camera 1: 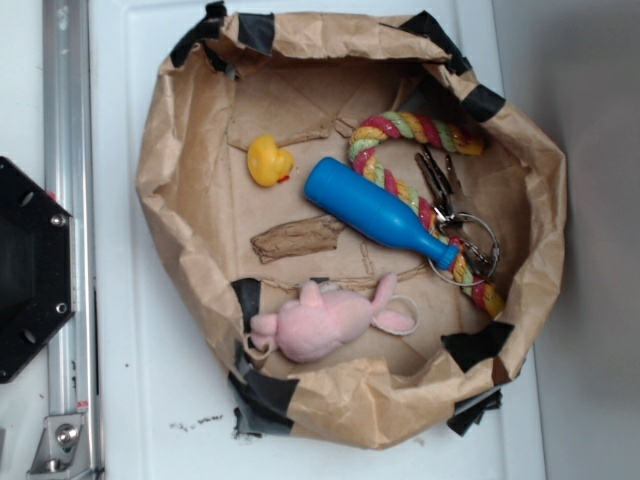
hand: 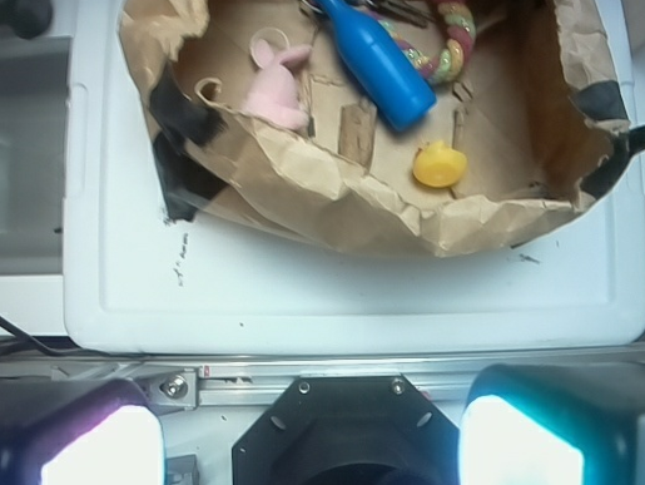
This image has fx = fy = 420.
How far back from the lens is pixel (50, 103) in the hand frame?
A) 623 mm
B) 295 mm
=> B
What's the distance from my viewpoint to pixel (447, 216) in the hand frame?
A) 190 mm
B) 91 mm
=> A
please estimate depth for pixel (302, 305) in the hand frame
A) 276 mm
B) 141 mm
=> A
